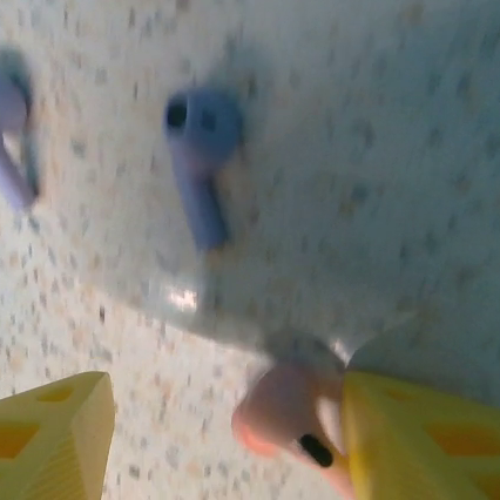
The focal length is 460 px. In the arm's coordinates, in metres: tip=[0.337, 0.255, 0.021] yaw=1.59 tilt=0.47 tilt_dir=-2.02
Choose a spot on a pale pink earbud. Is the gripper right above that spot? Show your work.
Pale pink earbud: pixel (294, 412)
Going straight down, the gripper lands at: (244, 367)
Gap right in the picture: about 0.013 m
Gap up in the picture: about -0.003 m
Picture right, in the arm's axes = (cos(yaw), sin(yaw)) = (cos(1.59), sin(1.59)) = (-0.019, 1.000)
Picture up, in the arm's axes = (-sin(yaw), cos(yaw)) = (-1.000, -0.019)
Move = gap right * picture right + gap up * picture up = 0.013 * (-0.019, 1.000) + (-0.003) * (-1.000, -0.019) = (0.003, 0.013) m
Target = tip + move = (0.337, 0.255) + (0.003, 0.013) = (0.340, 0.268) m
Length of the move = sqrt(0.003^2 + 0.013^2) = 0.013 m
Lined up (within 0.02 m)? 0.013 < 0.02, so yes
